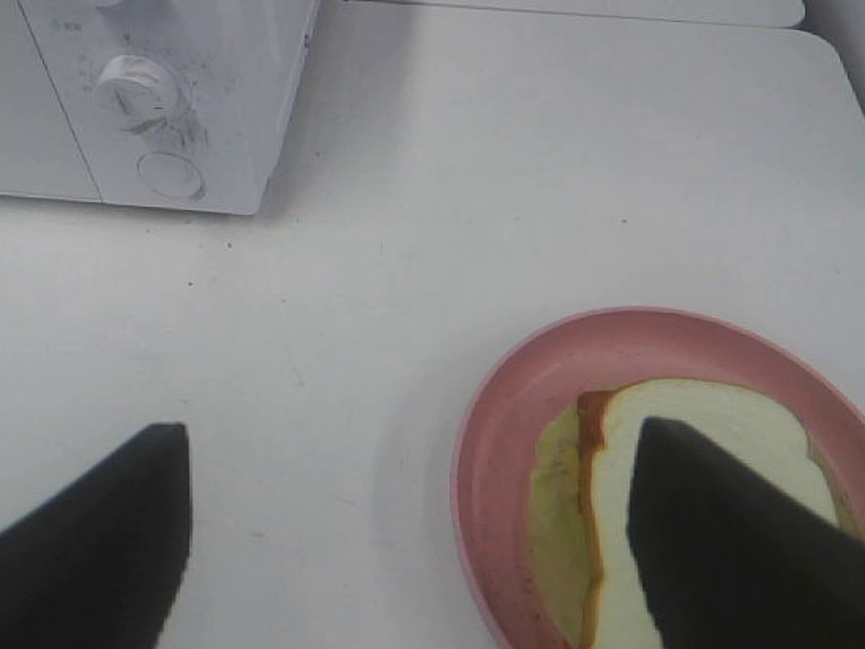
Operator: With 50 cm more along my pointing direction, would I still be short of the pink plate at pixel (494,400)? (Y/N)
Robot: N
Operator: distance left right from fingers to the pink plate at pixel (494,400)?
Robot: 4.6 cm to the right
